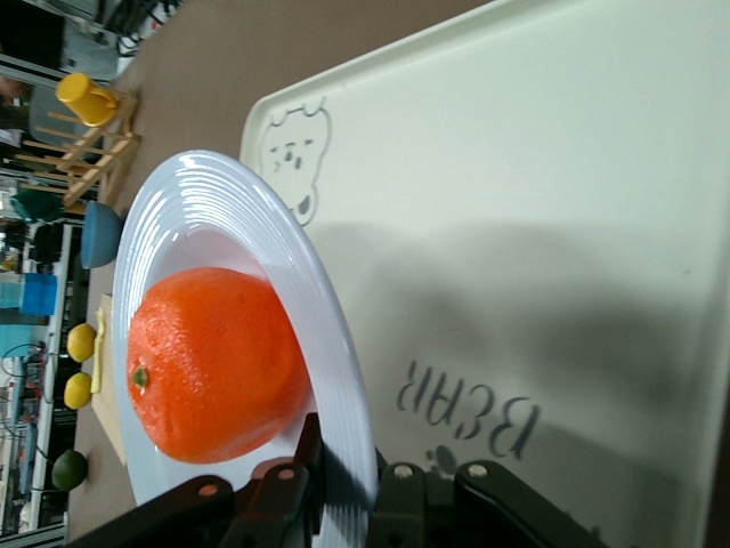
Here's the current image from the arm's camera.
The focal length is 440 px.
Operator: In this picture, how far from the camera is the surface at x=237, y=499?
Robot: 11.1 cm from the camera.
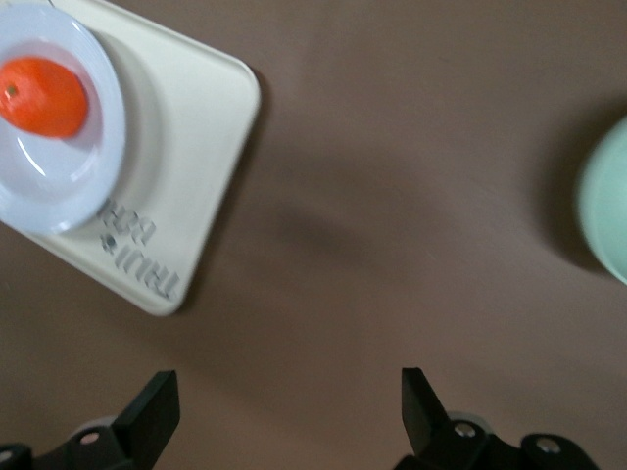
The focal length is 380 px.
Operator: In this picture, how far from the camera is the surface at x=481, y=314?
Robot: 31.7 cm from the camera.
